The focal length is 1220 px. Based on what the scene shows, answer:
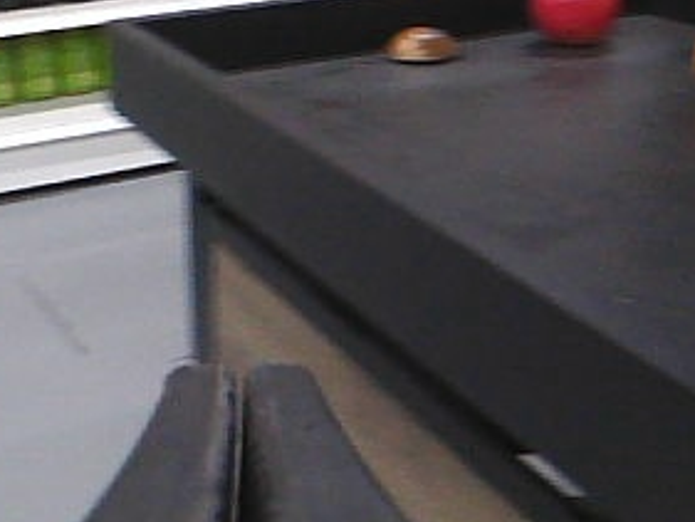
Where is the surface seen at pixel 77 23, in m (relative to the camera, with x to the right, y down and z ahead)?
(-0.645, -0.567, 2.854)

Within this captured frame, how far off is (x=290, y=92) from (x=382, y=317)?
484mm

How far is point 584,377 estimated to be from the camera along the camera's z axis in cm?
62.8

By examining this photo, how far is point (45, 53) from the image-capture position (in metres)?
3.022

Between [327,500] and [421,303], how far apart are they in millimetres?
670

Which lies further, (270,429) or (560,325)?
(560,325)

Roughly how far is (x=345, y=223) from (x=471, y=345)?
15.5 centimetres

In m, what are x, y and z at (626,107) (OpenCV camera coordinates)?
(0.262, -0.146, 1.181)

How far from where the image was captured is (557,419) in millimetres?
657

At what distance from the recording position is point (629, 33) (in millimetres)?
1462

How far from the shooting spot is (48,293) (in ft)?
7.909

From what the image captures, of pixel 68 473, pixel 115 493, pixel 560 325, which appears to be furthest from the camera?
pixel 68 473

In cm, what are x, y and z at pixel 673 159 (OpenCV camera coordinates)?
(27.0, -8.6, 104.8)

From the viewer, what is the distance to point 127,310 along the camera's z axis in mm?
2339

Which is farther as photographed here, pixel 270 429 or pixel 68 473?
pixel 68 473

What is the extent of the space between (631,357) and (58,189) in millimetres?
2513

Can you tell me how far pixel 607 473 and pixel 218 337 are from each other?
745 mm

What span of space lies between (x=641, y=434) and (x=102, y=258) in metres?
2.074

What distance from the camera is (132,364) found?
214.5cm

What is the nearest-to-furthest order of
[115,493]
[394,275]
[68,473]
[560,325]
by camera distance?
[115,493] < [560,325] < [394,275] < [68,473]

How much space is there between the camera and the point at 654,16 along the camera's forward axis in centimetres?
154.0

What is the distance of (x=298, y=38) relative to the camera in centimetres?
135.8
